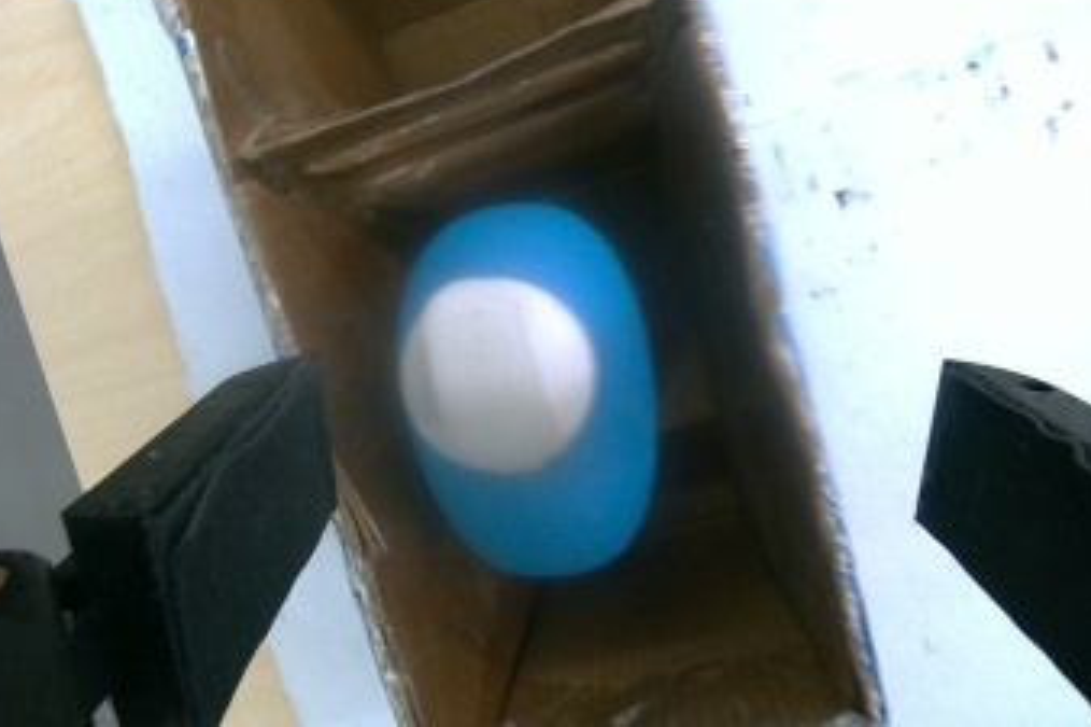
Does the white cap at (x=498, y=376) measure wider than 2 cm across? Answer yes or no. yes
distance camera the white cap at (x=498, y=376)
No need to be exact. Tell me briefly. Somewhere near 11 cm.
